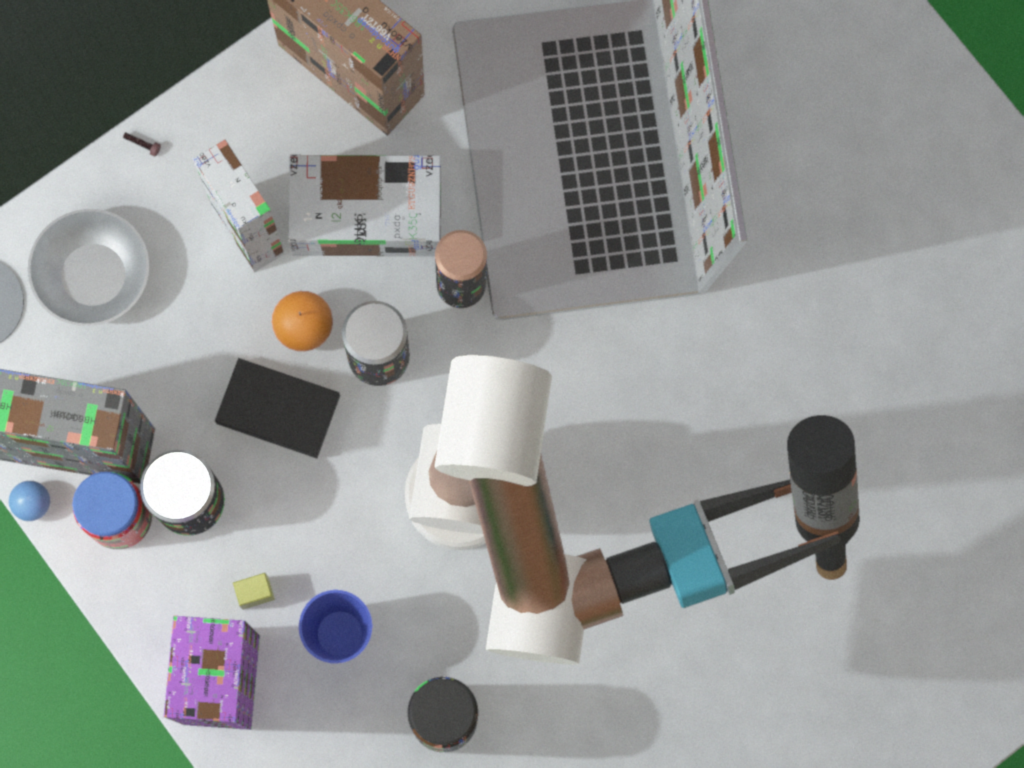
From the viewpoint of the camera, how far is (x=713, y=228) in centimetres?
233.5

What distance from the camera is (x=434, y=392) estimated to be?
7.940 feet

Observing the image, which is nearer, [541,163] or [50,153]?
[541,163]

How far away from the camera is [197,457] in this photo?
229.2 centimetres

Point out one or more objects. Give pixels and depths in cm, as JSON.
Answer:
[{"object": "box", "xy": [212, 673], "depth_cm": 219.4}, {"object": "can", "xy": [376, 343], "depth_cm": 230.4}]

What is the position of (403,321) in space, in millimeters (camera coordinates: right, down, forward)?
(-110, -63, 2312)

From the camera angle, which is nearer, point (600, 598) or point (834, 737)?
point (600, 598)

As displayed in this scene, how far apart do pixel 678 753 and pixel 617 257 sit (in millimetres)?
527

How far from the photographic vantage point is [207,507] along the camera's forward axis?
228.8 cm

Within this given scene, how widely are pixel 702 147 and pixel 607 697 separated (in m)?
0.58

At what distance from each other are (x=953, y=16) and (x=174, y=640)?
169.8 cm

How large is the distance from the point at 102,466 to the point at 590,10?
72.7 centimetres

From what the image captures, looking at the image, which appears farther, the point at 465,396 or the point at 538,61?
the point at 538,61

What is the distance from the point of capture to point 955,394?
7.976ft

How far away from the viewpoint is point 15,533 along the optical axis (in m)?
3.17

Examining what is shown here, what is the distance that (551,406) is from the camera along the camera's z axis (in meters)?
2.42

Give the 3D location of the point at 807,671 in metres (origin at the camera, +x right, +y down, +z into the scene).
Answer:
(0.307, 0.299, 2.371)

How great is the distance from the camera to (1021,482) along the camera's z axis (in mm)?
2414
